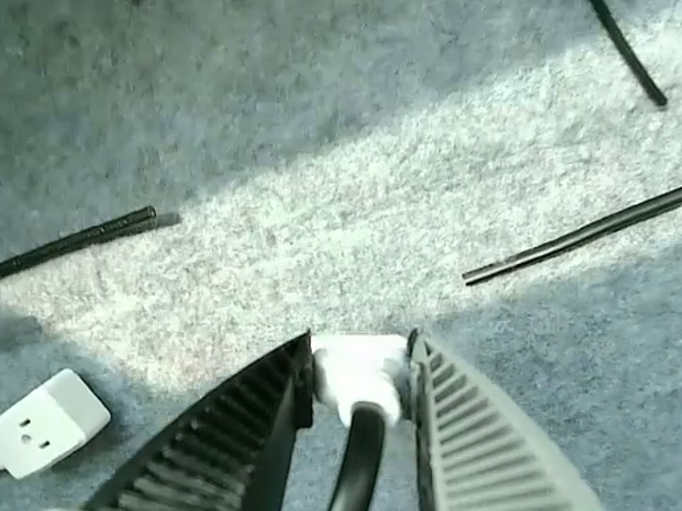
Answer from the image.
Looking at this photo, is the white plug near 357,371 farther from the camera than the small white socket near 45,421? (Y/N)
N.

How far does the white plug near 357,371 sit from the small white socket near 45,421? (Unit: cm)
16.9cm.

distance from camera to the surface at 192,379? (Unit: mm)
252mm.

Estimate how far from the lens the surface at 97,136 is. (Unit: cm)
23.4cm.

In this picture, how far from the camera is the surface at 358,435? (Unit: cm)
11.1cm.

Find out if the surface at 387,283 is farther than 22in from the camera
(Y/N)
N.

